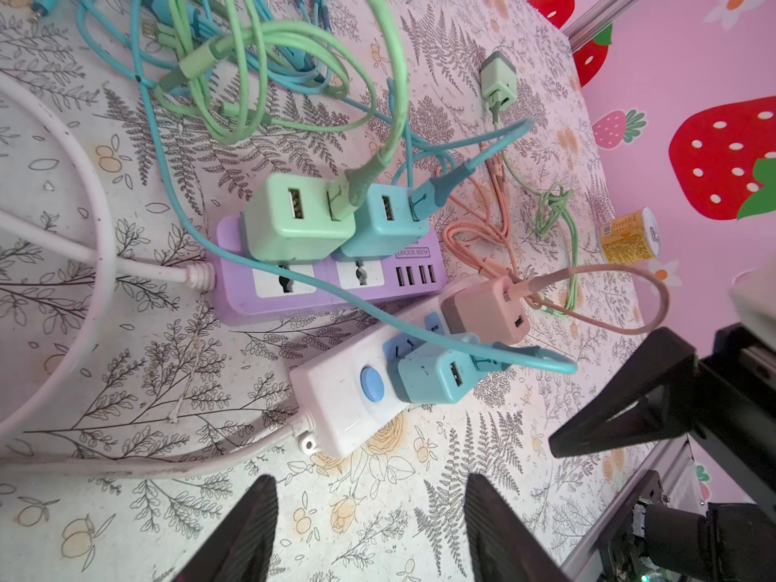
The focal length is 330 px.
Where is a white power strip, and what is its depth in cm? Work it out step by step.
Location: (346, 417)
Edge pixels: (329, 349), (375, 433)
Span in the image = √((375 - 329)² + (433 - 349)²) = 96 px
True span ≈ 5.3 cm
Depth = focal length × true span / span in the image = 330 × 5.3 / 96 = 18.2 cm
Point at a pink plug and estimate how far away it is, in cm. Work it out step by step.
Location: (479, 310)
Edge pixels: (449, 330), (521, 305)
Span in the image = √((521 - 449)² + (330 - 305)²) = 76 px
True span ≈ 5.1 cm
Depth = focal length × true span / span in the image = 330 × 5.1 / 76 = 22.1 cm
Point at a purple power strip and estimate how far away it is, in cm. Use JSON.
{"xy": [414, 269], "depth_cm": 23.2}
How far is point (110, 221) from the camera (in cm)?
14.6
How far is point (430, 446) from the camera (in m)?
0.251
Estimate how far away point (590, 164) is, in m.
0.577
